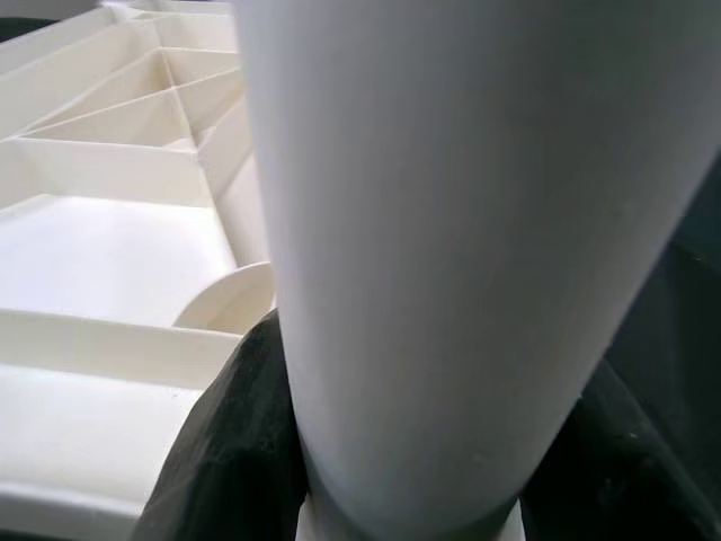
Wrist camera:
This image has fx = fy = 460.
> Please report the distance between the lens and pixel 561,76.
Maybe 3.9 centimetres.
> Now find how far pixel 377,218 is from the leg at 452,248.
It's about 0.9 centimetres.
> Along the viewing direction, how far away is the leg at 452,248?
Roughly 4.9 centimetres from the viewpoint.
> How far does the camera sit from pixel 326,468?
The depth is 6.0 centimetres.
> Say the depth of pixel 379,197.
It's about 4.8 centimetres away.
